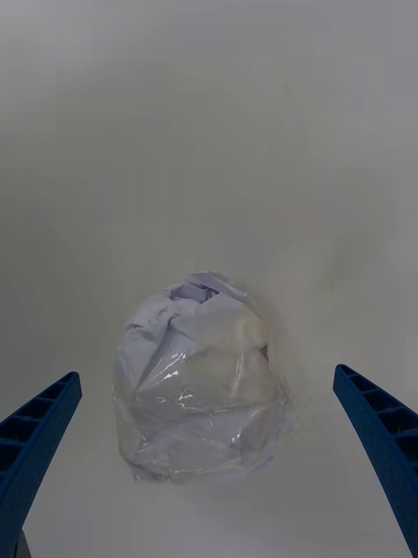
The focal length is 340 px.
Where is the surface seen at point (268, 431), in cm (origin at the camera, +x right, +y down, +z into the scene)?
(2.2, 5.1, 11.6)

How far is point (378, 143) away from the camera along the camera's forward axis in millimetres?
181

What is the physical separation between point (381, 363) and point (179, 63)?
0.655 feet

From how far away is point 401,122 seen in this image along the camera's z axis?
18.0 centimetres

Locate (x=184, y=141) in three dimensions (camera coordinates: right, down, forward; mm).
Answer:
(-12, -79, 193)

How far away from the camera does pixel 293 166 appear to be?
185 mm

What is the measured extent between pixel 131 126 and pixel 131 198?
43mm

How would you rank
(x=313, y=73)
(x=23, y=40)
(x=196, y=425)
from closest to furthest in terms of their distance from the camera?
1. (x=196, y=425)
2. (x=313, y=73)
3. (x=23, y=40)

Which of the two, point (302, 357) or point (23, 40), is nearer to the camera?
point (302, 357)

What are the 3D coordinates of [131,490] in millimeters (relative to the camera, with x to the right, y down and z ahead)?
(-40, 113, 183)

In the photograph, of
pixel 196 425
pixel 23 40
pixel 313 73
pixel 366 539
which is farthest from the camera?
pixel 23 40

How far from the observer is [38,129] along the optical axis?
0.20m

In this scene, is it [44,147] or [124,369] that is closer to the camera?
[124,369]

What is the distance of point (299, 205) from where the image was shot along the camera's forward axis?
18.3 cm

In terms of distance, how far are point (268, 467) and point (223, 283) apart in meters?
0.10

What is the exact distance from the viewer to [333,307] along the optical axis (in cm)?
17.7

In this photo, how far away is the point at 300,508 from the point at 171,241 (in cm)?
15.4

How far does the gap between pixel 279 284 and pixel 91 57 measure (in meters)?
0.17

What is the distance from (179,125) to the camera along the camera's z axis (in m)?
0.19

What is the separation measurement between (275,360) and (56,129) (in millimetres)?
184

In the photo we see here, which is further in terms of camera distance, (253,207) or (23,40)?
(23,40)

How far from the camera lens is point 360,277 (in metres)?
0.18

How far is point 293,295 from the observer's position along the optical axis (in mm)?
180
